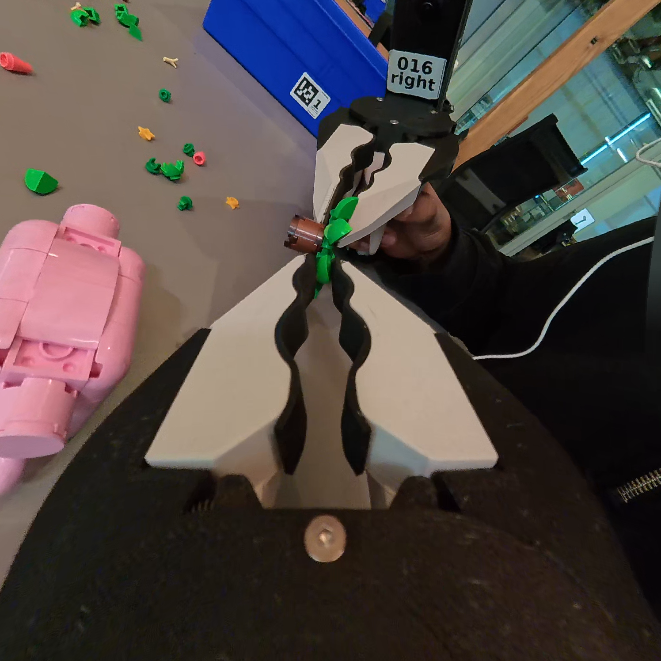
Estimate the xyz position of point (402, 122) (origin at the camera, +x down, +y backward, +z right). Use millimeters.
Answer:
(-139, -221, 48)

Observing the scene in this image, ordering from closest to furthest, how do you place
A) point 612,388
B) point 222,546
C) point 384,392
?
point 222,546 → point 384,392 → point 612,388

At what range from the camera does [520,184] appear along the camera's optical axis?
1.673m

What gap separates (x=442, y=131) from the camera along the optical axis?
0.715ft

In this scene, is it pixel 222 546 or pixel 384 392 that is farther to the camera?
pixel 384 392

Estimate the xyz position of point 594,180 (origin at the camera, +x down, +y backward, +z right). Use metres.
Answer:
(-2.021, -4.490, 3.483)

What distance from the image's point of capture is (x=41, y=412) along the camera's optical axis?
8.0 centimetres

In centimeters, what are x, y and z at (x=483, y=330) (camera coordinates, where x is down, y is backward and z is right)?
(-0.4, -36.5, 15.6)

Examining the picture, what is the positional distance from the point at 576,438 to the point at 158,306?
243mm

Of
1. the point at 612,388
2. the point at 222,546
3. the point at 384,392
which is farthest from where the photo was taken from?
the point at 612,388

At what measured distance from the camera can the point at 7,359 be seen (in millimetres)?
79

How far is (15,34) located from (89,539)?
10.67 inches

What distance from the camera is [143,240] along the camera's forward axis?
0.574 feet

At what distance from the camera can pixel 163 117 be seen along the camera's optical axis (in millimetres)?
235

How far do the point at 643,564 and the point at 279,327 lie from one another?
20.6 cm

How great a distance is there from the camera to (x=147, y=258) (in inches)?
6.76

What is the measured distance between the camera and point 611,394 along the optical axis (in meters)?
0.215

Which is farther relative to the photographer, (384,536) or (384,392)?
(384,392)

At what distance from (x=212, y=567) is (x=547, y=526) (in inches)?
1.97

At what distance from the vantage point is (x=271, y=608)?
0.156 ft

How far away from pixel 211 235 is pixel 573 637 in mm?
215

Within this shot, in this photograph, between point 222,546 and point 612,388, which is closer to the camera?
point 222,546

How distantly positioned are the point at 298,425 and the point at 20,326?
67 mm
